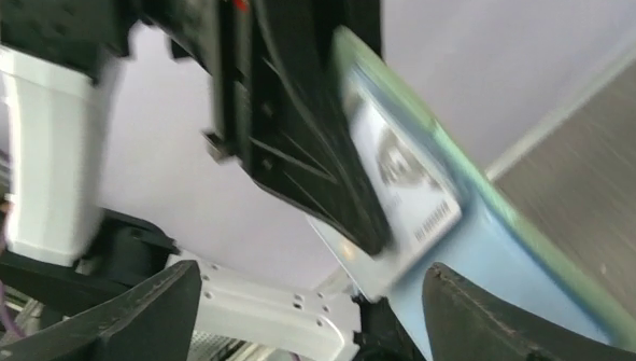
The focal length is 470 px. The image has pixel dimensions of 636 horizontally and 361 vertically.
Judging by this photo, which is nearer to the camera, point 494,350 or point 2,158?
point 494,350

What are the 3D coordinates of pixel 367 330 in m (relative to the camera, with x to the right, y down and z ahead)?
(0.049, 0.149, 0.454)

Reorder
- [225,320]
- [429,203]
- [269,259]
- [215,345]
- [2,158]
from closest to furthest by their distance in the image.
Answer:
[429,203] < [225,320] < [2,158] < [269,259] < [215,345]

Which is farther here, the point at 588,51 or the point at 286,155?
the point at 588,51

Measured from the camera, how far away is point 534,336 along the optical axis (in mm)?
83

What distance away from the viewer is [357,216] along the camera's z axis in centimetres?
19.7

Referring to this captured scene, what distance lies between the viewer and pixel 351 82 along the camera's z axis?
0.19 metres

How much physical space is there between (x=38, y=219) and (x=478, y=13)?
567 millimetres

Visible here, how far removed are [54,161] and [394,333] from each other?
0.34 m

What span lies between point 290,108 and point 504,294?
0.12 meters

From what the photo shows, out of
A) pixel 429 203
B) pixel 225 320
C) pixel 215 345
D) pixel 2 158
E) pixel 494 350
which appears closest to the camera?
pixel 494 350

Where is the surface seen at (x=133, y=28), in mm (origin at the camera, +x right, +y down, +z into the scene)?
(-107, -88, 276)

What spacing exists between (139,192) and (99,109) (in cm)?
43.4

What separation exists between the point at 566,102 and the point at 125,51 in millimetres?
586

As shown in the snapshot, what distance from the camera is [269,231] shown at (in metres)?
0.78

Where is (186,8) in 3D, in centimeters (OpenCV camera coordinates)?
(-6.7, -8.7, 24.3)

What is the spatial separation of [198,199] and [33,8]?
19.69 inches

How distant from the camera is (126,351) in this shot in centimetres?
9.1

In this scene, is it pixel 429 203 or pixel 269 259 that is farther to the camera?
pixel 269 259

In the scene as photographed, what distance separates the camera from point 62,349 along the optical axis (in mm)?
75

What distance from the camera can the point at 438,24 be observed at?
2.082 ft

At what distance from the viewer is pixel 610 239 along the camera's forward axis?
0.47m

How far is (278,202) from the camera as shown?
75.1 cm
